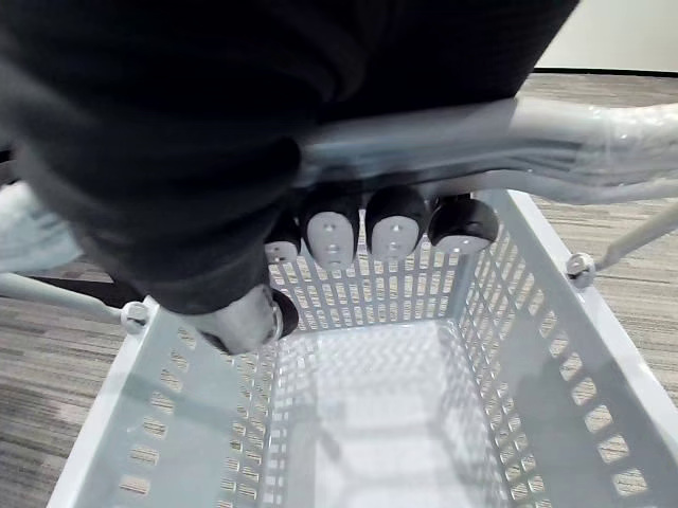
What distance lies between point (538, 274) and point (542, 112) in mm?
153

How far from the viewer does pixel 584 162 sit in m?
0.067

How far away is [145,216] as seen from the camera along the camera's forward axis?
0.177ft

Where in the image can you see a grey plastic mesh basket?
(530,350)

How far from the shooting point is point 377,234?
85 mm

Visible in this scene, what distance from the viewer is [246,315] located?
0.287 feet

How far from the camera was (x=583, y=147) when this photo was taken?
0.065m

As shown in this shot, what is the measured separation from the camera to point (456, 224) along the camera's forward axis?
0.284 feet

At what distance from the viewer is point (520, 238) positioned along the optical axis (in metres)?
0.208

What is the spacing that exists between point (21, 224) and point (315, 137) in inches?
2.81

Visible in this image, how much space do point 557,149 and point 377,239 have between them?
0.143 feet

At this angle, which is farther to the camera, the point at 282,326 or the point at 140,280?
the point at 282,326

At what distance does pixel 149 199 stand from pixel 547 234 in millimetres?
208

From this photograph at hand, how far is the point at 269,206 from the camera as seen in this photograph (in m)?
0.066

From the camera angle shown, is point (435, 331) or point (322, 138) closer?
point (322, 138)

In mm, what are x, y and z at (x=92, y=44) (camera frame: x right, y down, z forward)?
(-29, -27, 38)

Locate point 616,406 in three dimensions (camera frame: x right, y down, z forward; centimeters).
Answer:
(12.0, 5.9, 13.3)

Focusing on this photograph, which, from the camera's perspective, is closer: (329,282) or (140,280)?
(140,280)
